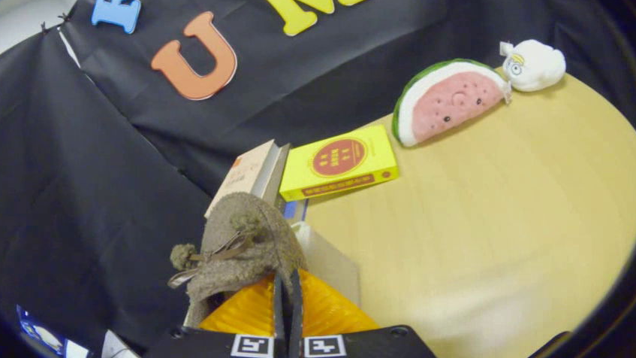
What does the yellow book measure lengthwise? -> Approximately 0.257 m.
